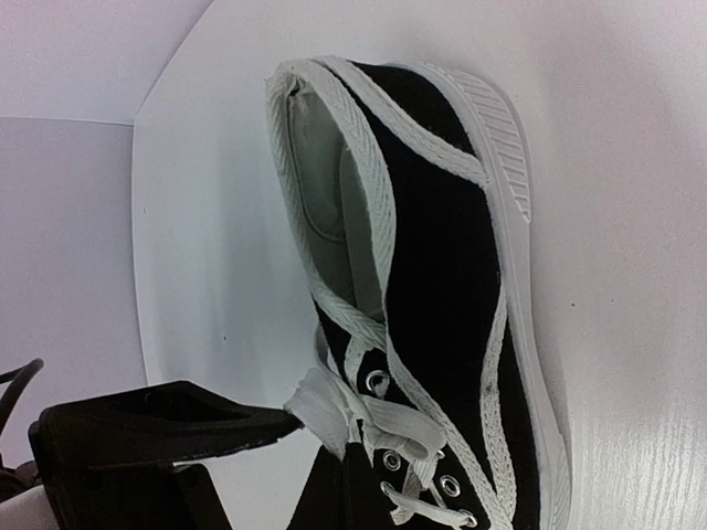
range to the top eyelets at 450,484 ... 106 millimeters.
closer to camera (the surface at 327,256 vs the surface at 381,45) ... The surface at 327,256.
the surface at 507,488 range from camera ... 93 millimeters.
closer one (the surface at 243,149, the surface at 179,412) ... The surface at 179,412.
